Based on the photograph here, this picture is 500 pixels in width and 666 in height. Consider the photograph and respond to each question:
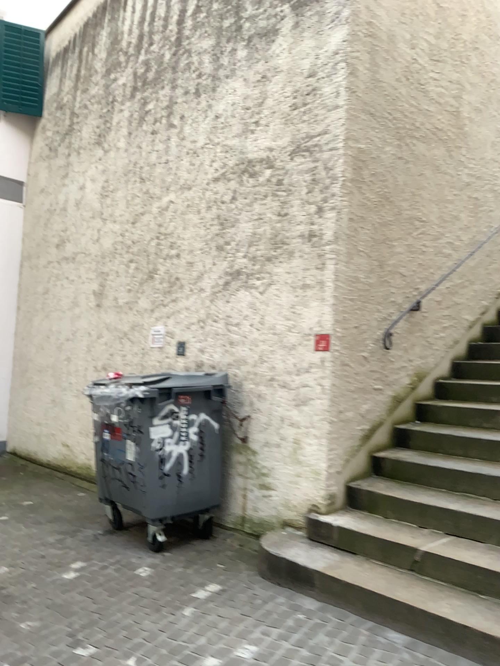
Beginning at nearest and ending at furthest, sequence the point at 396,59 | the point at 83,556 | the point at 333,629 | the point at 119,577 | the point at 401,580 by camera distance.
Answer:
the point at 333,629
the point at 401,580
the point at 119,577
the point at 83,556
the point at 396,59

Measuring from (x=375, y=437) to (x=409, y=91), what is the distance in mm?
2822

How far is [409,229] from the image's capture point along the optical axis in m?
4.63

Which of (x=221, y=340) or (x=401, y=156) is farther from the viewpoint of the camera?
(x=221, y=340)

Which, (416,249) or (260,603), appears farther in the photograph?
(416,249)

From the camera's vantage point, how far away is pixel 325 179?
13.5 ft

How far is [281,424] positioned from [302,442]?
0.86ft

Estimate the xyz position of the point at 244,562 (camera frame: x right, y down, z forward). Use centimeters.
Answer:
(-4, 160, 387)

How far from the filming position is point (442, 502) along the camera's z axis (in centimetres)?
352

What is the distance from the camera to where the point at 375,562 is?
11.2ft

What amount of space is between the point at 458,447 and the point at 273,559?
1.59 metres

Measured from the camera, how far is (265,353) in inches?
175

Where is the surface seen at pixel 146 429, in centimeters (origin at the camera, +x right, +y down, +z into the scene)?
(-78, 72, 412)

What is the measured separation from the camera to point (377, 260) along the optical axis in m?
4.34

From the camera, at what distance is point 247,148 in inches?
192

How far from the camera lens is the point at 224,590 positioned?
135 inches

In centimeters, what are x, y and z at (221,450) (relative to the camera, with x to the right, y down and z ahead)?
(-25, 99, 464)

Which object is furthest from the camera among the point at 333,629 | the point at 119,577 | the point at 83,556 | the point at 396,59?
the point at 396,59

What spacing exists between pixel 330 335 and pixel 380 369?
24.8 inches

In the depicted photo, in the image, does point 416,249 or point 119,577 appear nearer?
point 119,577

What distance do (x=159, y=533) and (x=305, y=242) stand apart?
2.46 m

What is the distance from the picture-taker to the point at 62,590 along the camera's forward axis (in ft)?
11.7

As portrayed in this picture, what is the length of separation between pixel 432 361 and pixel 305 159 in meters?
2.07
